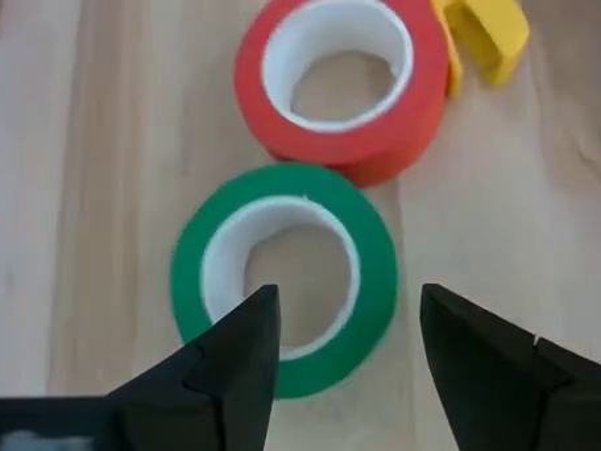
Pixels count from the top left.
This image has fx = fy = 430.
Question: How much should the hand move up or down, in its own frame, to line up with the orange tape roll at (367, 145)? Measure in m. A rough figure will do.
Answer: 0.04 up

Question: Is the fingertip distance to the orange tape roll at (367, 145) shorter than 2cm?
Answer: no

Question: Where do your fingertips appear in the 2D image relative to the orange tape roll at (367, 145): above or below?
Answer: below

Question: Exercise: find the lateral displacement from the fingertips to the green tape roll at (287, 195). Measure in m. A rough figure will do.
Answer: 0.02 left

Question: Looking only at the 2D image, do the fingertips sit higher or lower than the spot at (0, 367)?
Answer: higher

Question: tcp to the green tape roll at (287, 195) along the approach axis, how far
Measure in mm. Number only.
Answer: 15

